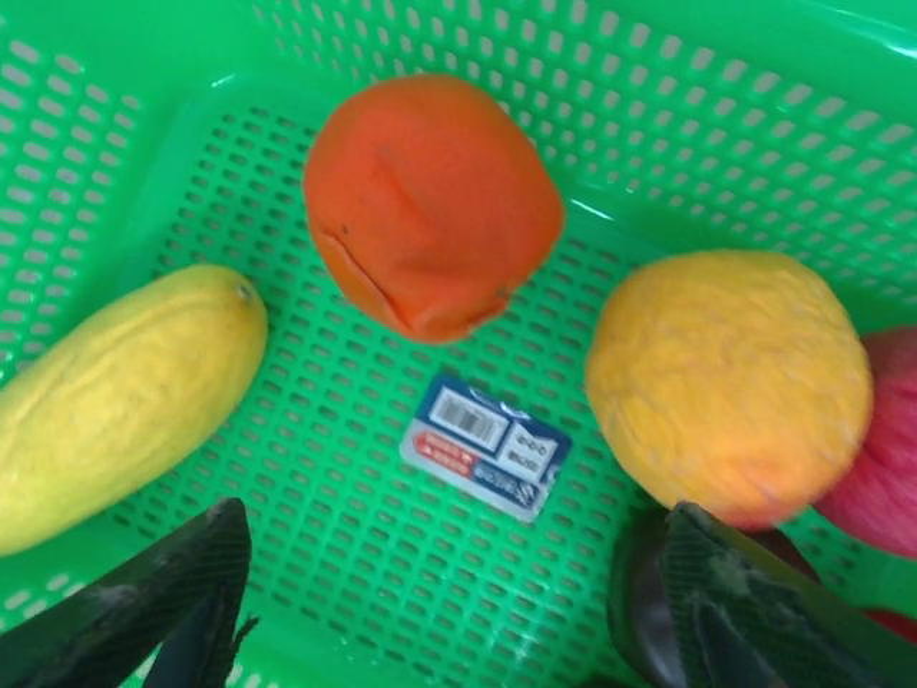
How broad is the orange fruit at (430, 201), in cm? 6.4 cm
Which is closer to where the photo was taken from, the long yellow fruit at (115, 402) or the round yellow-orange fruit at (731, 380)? The round yellow-orange fruit
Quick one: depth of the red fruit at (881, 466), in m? 0.141 m
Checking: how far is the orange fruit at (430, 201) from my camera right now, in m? 0.139 m
